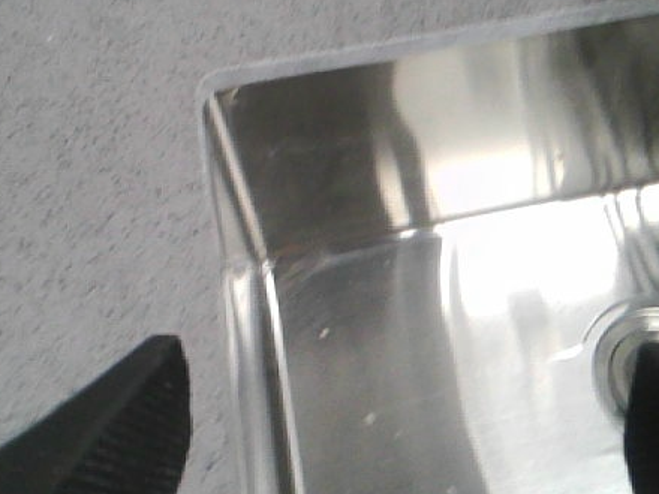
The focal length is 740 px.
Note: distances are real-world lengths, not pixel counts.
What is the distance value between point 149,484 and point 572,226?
54.7cm

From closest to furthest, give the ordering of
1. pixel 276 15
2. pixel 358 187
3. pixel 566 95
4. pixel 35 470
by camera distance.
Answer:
1. pixel 35 470
2. pixel 276 15
3. pixel 566 95
4. pixel 358 187

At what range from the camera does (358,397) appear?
539 mm

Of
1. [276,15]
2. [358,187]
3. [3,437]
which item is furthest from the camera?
[358,187]

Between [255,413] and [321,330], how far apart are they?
8.81 inches

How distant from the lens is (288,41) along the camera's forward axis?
0.45 m

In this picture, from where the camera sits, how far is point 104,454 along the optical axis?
0.09 metres

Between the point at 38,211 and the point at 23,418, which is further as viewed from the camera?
the point at 38,211

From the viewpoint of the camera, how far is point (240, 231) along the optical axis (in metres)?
0.56

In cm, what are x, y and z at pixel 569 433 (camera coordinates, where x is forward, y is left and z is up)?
(51.9, -16.6, -12.8)

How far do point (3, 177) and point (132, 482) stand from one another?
1.143 feet

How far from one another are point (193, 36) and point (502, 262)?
29.5 centimetres

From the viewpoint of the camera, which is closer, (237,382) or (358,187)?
(237,382)

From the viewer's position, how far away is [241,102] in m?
0.46

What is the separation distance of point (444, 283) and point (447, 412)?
10.1cm

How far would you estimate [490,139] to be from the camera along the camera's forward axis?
53.8 centimetres

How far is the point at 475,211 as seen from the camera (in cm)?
60.6

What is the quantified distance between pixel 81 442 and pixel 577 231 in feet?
1.84

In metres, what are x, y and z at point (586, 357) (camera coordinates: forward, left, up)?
(0.547, -0.189, -0.081)

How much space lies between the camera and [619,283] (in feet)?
1.89

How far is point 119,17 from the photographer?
0.47 meters

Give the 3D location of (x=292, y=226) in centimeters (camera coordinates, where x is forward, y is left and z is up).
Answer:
(57.5, 2.8, 1.5)

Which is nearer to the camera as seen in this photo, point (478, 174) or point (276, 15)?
point (276, 15)
